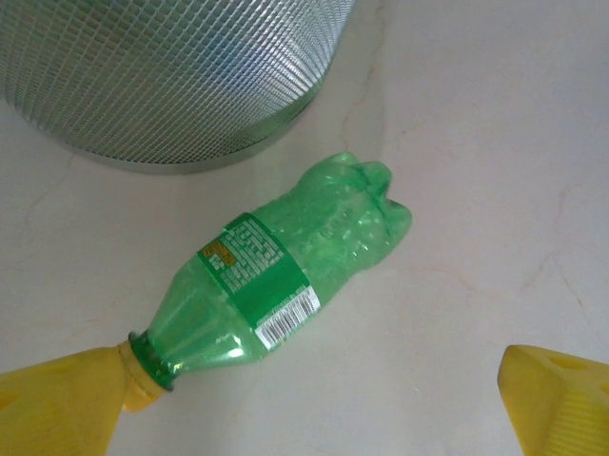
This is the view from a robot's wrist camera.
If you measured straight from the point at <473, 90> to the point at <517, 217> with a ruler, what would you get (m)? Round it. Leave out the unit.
0.10
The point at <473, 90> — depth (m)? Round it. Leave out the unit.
0.28
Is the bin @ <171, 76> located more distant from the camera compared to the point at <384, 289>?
Nope
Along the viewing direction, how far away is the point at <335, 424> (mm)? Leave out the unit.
203
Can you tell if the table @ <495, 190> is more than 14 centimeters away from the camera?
Yep
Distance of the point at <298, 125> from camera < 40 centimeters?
Yep
